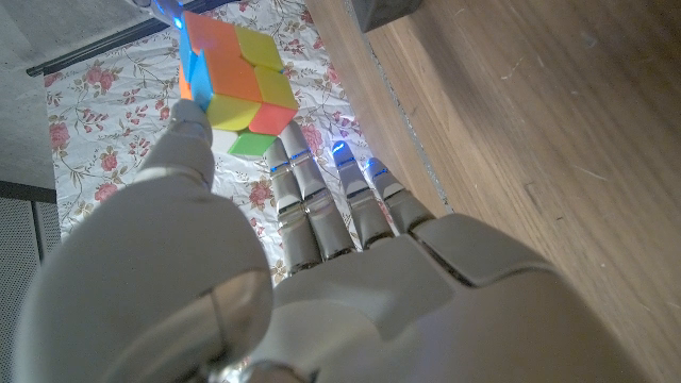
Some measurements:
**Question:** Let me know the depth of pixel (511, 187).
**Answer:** Roughly 19.0 centimetres.

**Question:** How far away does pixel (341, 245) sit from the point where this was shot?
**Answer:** 11.1 centimetres from the camera.

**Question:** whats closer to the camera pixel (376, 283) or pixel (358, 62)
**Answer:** I'd say pixel (376, 283).

